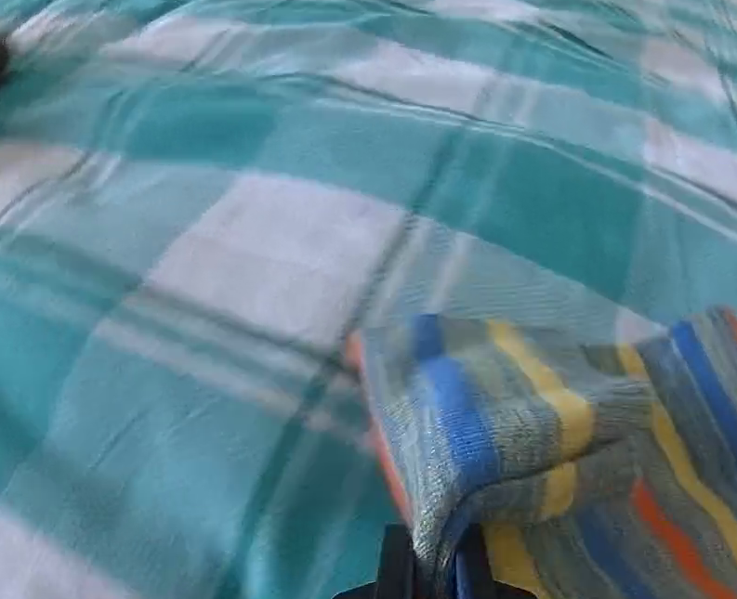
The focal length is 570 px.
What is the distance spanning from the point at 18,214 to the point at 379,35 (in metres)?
0.242

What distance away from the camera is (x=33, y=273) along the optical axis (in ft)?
0.660

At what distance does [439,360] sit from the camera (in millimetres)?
149

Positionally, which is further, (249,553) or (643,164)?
(643,164)

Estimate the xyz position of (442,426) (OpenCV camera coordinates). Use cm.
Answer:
(1.6, 2.8, 12.5)

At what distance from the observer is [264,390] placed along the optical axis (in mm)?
172

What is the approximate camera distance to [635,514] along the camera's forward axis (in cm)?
14.7

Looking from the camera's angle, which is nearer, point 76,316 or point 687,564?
point 687,564

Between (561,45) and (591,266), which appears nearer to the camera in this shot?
(591,266)

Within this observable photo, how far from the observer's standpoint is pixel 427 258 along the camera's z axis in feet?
0.704

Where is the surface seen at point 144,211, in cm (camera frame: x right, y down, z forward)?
(-9.4, -3.9, 22.7)

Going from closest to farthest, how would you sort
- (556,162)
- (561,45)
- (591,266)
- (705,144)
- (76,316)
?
(76,316), (591,266), (556,162), (705,144), (561,45)

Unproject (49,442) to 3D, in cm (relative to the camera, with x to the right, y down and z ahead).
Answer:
(-10.2, 4.0, 15.7)

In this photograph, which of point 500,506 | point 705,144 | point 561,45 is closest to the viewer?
point 500,506

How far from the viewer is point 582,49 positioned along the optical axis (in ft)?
1.222

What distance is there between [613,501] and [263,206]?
16.9cm

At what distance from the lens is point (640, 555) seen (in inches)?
5.43

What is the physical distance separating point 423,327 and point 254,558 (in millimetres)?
82

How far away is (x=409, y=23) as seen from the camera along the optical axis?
0.370 meters

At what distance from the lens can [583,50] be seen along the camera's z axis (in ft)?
1.221

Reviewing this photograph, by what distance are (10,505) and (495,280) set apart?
185 mm

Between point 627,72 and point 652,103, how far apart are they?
43 millimetres

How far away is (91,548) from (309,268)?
0.393ft
